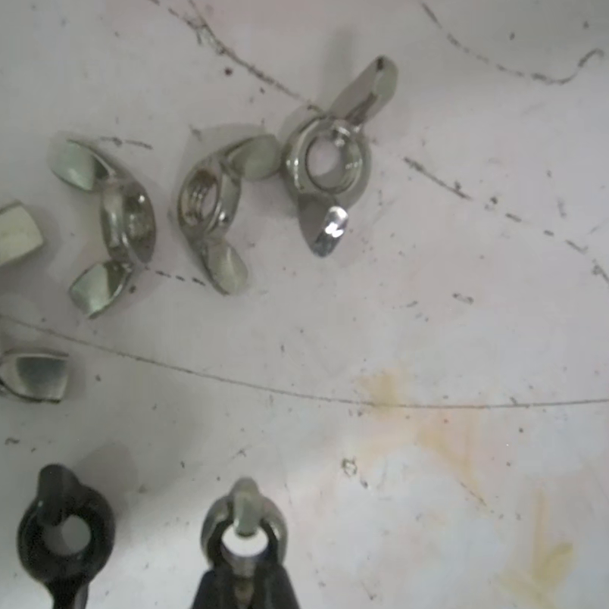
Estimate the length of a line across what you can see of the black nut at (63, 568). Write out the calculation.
True size: about 1.7 cm
Edge pixels: (17, 552), (93, 579)
Apparent size = sqrt((93 - 17)^2 + (579 - 552)^2) = 81 px
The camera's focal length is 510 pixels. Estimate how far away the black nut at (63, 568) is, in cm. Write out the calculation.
Depth = focal length * true size / apparent size = 510 * 1.7 / 81 = 10.7 cm
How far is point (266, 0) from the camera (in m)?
0.113
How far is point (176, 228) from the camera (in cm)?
11.4
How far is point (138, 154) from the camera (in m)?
0.111
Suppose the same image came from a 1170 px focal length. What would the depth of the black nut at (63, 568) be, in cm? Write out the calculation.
Depth = focal length * true size / apparent size = 1170 * 1.7 / 81 = 24.6 cm
